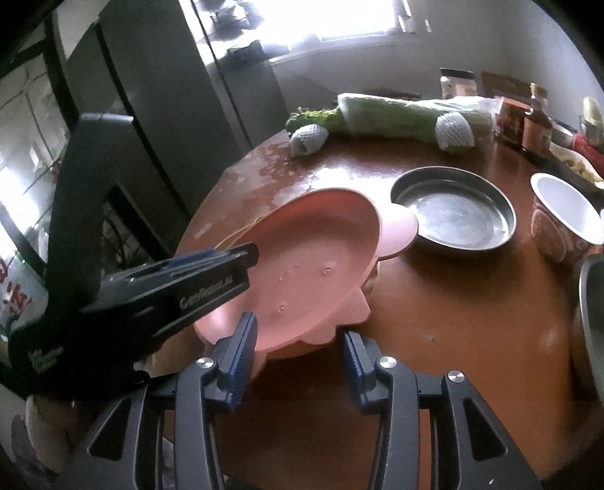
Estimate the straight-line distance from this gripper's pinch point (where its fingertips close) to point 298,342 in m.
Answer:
0.025

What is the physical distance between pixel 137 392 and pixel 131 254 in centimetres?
177.2

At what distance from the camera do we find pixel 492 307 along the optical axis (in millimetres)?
129

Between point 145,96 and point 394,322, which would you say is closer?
point 394,322

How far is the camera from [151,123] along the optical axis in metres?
0.755

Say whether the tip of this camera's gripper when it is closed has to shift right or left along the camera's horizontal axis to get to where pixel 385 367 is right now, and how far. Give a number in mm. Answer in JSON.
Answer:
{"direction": "right", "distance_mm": 30}

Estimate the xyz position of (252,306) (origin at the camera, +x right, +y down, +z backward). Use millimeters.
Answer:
(-34, 36, -169)

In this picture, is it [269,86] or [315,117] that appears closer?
[315,117]

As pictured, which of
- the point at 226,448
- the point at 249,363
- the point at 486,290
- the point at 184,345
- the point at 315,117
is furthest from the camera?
the point at 315,117

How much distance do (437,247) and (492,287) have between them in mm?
61

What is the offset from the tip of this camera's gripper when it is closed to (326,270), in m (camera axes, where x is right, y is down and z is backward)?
(0.019, -0.027, -0.034)

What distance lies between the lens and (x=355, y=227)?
0.164 meters

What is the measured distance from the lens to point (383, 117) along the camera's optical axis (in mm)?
324

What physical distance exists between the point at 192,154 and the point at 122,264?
1.018 m

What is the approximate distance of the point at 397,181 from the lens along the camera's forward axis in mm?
226

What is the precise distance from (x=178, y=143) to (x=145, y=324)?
103.1cm

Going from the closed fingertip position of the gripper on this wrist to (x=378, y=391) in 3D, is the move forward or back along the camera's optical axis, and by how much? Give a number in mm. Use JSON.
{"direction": "back", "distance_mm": 62}

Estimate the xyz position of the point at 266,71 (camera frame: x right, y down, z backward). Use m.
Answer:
(-0.169, -1.000, -0.942)

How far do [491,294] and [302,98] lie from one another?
1.400 meters

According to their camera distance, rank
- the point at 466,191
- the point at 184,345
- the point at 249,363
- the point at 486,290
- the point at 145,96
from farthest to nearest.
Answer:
the point at 145,96, the point at 466,191, the point at 184,345, the point at 486,290, the point at 249,363

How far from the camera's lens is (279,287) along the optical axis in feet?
0.567

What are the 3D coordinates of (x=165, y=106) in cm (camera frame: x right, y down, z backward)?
(-54.3, -62.0, -69.2)

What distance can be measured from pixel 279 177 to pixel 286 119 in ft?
3.581

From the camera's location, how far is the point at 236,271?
113 millimetres

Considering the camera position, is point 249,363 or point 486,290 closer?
point 249,363

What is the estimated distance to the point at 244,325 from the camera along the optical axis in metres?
0.105

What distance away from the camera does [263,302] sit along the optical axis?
0.552 feet
